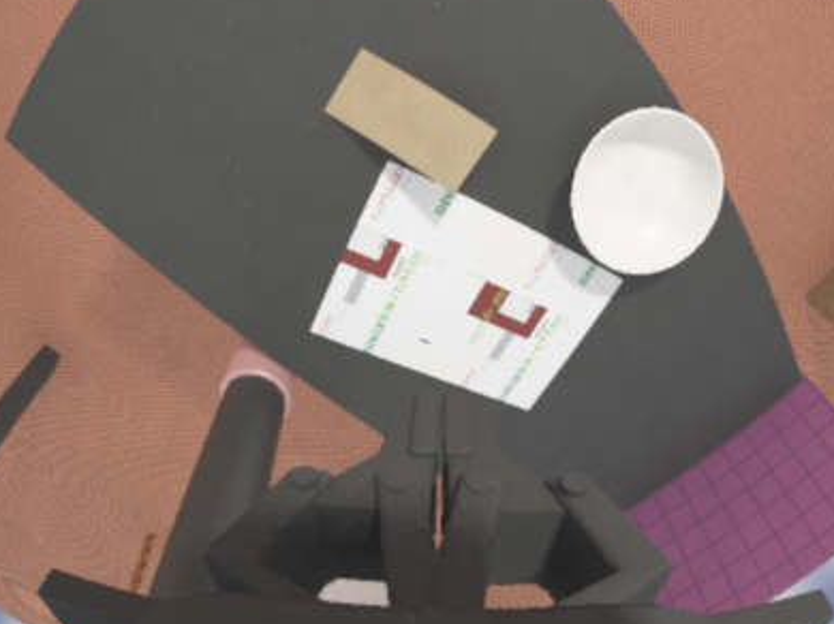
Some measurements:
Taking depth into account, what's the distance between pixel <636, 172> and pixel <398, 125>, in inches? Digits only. 10
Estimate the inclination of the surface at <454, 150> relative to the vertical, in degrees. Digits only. 71
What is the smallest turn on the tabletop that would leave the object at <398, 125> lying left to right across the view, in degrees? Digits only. 32
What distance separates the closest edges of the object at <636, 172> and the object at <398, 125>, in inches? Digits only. 3
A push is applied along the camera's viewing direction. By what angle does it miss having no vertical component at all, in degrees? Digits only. 60
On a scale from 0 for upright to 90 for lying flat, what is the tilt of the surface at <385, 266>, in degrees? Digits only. 90
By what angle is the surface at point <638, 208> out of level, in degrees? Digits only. 2
